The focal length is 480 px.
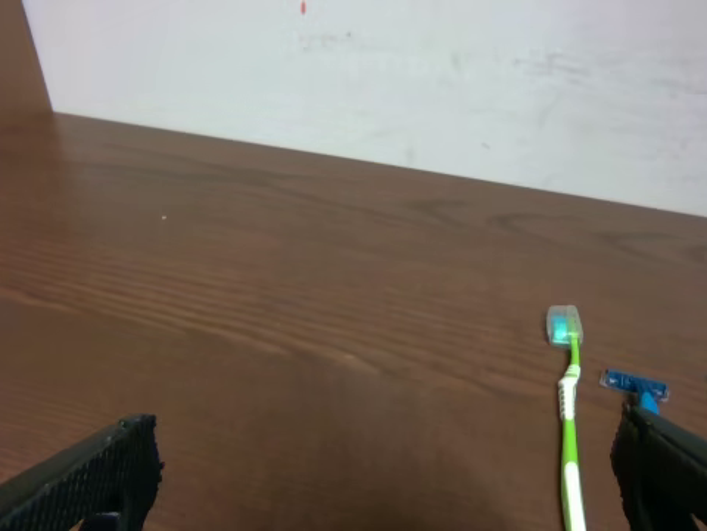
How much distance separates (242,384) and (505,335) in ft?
0.638

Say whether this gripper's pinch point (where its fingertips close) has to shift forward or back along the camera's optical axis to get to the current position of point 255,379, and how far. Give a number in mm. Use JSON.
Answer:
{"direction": "forward", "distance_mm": 214}

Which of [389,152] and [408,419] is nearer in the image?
[408,419]

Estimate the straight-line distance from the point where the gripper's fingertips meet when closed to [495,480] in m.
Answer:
0.198

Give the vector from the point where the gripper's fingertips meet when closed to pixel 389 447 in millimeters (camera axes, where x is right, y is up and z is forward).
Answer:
(17, -70, 178)

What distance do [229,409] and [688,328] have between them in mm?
364

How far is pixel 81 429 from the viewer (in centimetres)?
27.2

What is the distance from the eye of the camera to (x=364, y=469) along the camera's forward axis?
0.261 meters

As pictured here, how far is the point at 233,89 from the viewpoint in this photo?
2.002 ft

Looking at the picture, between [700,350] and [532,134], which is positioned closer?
[700,350]

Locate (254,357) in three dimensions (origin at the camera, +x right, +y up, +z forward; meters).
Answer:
(-0.066, -0.062, 0.325)

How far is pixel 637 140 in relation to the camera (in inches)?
20.95

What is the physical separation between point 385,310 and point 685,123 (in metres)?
0.419

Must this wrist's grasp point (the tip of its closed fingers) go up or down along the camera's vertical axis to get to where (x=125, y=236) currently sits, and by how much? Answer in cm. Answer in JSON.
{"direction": "up", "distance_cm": 6.0}

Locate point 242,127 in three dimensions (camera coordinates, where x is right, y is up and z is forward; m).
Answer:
(-0.145, 0.181, 0.636)

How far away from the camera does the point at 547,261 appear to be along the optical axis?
0.451 m

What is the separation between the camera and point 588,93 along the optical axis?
51.7 cm

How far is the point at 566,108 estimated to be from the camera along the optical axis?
53.1cm

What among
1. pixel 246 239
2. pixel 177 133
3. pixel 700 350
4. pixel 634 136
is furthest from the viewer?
pixel 177 133

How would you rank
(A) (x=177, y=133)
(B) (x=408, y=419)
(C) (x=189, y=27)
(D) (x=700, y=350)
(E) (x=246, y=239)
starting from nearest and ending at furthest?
(B) (x=408, y=419) → (D) (x=700, y=350) → (E) (x=246, y=239) → (C) (x=189, y=27) → (A) (x=177, y=133)

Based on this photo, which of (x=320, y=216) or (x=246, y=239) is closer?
(x=246, y=239)

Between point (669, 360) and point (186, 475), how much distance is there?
13.40 inches

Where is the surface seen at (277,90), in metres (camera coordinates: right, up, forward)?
(-0.093, 0.216, 0.598)

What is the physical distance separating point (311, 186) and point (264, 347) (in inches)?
10.21

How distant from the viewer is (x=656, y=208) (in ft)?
1.868

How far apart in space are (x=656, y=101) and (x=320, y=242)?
1.315 feet

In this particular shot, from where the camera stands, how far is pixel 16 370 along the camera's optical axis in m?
0.305
